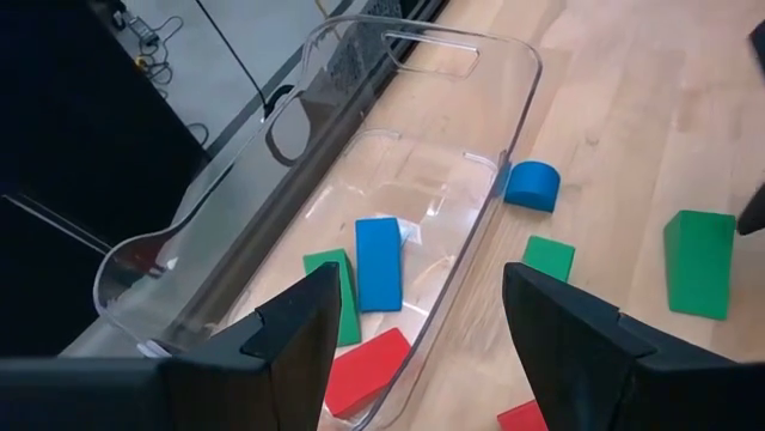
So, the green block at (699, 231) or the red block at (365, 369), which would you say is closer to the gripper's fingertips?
The red block
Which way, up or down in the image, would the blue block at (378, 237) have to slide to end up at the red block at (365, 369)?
Down
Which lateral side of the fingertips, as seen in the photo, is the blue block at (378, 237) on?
Left
